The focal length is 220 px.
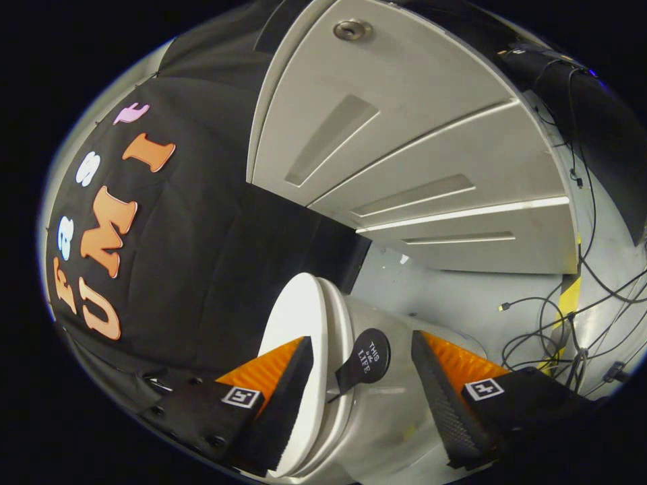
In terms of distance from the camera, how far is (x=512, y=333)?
218 mm

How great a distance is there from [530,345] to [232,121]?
1057mm

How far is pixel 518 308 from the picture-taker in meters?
0.23

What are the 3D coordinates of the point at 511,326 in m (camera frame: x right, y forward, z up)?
(0.287, 0.225, -0.150)

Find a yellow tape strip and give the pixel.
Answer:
(569, 289)

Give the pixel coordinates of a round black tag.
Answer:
(368, 354)

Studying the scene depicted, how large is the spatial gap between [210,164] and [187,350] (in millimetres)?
880

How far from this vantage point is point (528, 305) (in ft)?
0.71

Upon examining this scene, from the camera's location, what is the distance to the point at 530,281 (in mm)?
228

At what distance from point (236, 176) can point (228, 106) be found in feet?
1.13

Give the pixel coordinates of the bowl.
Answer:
(393, 411)

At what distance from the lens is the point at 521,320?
0.21 metres

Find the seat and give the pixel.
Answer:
[341,349]

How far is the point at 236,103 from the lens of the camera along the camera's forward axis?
63.4cm

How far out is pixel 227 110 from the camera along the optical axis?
2.066 feet

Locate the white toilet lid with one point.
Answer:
[294, 316]

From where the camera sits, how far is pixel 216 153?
0.67 metres

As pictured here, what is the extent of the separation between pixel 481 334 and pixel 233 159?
0.89 m

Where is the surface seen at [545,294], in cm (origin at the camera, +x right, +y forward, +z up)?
(32.9, 19.5, -8.8)
